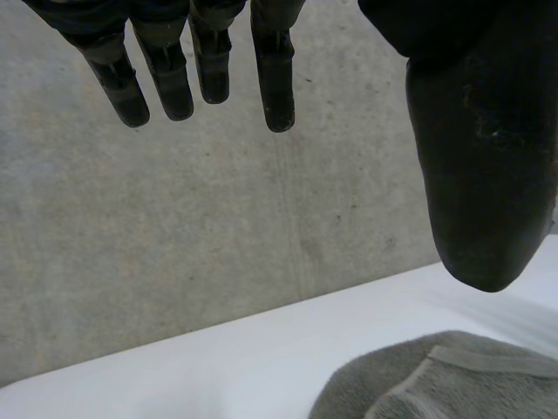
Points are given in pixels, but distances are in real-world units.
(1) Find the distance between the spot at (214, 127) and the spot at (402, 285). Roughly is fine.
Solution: Estimated: 0.48 m.
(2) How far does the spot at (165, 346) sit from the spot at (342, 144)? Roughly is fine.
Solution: The distance is about 0.50 m.
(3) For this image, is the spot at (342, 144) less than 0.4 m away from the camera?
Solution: No
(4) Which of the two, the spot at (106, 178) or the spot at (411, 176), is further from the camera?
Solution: The spot at (411, 176), by depth.
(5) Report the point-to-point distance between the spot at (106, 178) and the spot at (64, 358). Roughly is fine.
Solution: 0.32 m or so.
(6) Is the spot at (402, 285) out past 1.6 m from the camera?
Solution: No
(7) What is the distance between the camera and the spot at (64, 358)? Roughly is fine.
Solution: It's about 0.59 m away.
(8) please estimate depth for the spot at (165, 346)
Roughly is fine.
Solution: Somewhere near 0.60 m.
